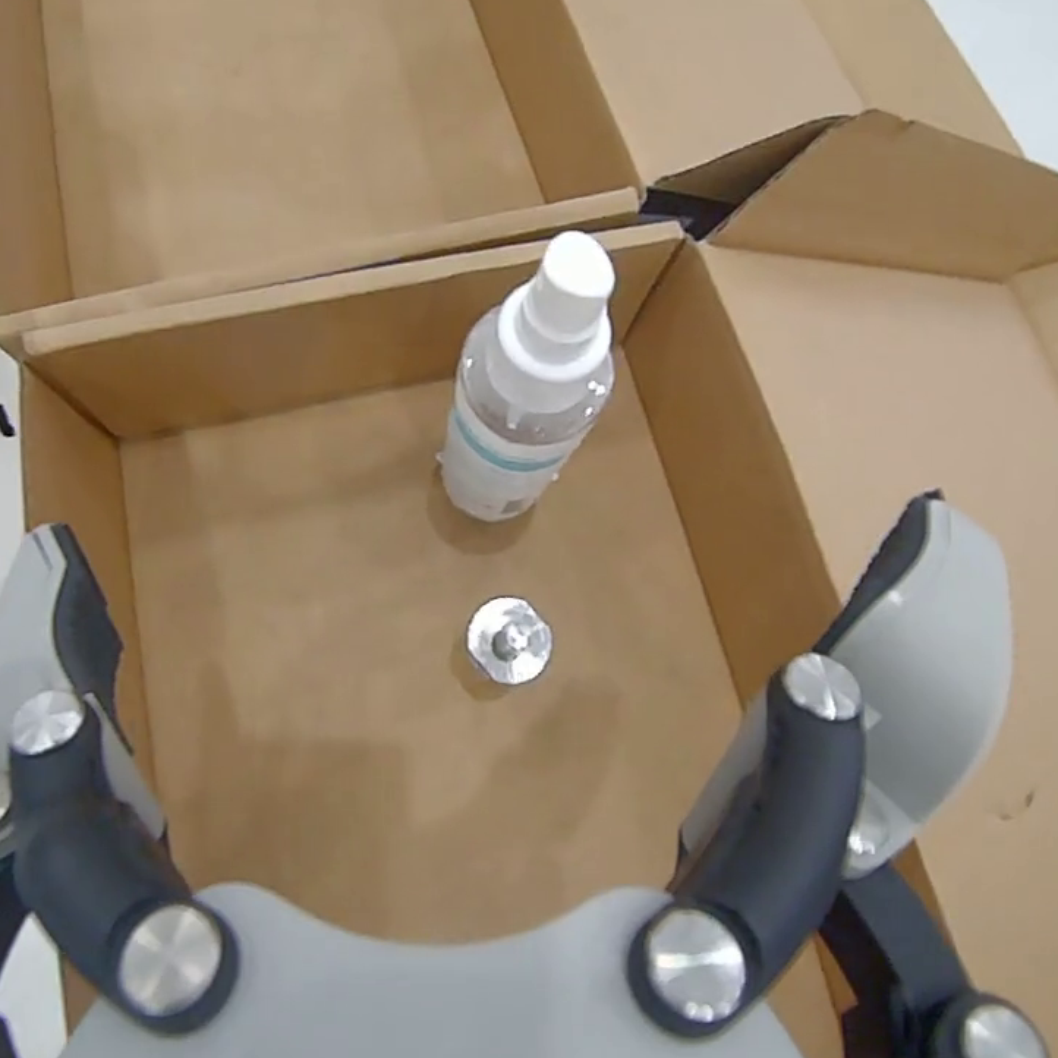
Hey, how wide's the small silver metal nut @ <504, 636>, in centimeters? Roughly 3.1 cm.
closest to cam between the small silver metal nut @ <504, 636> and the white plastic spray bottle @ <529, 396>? The white plastic spray bottle is closest.
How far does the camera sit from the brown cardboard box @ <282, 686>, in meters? 0.243 m.
